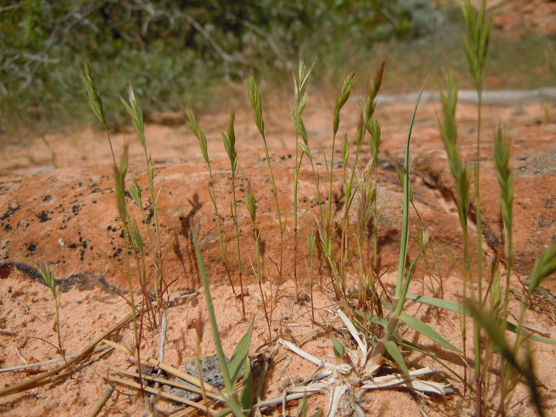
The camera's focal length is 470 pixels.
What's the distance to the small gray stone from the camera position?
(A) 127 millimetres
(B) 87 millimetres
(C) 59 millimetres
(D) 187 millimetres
D
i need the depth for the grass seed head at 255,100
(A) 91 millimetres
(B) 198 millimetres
B
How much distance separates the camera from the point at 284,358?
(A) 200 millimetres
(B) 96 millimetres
A
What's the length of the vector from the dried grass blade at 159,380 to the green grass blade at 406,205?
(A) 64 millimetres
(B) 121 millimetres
B
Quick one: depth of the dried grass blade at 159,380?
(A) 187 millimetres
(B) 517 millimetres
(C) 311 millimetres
A
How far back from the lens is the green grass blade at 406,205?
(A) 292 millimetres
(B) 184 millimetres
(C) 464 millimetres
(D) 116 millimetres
B
